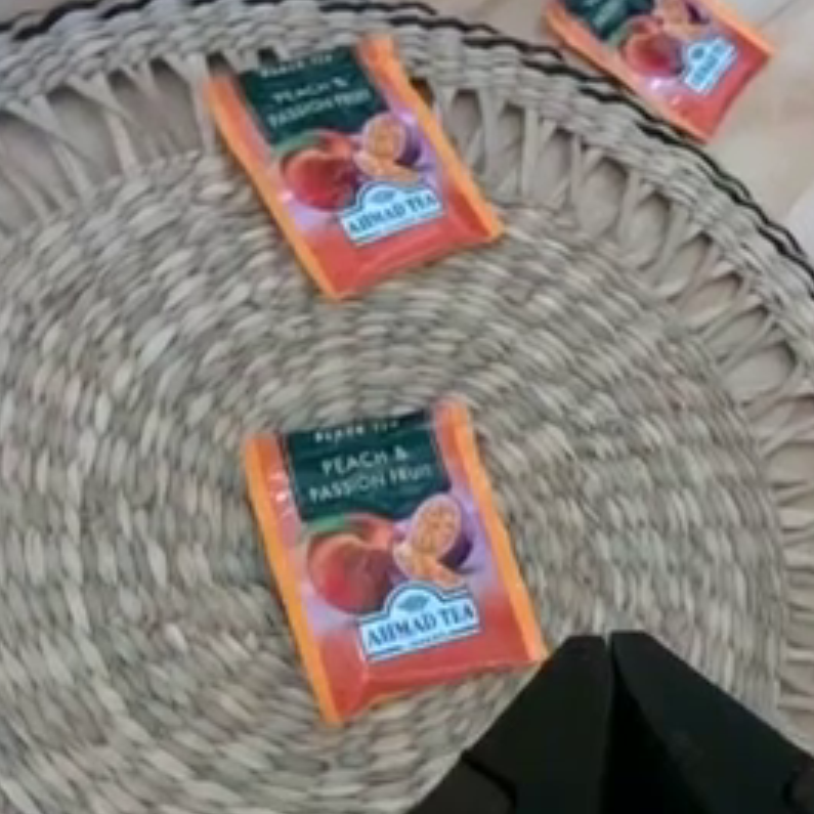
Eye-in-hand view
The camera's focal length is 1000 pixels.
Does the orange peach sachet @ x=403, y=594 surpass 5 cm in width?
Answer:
Yep
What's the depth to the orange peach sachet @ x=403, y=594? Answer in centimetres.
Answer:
Estimated at 25.9 cm.
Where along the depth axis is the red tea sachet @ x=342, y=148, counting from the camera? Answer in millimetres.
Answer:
Estimated at 297 mm.
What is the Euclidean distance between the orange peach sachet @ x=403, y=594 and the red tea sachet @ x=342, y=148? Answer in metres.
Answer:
Roughly 0.137 m in a straight line.
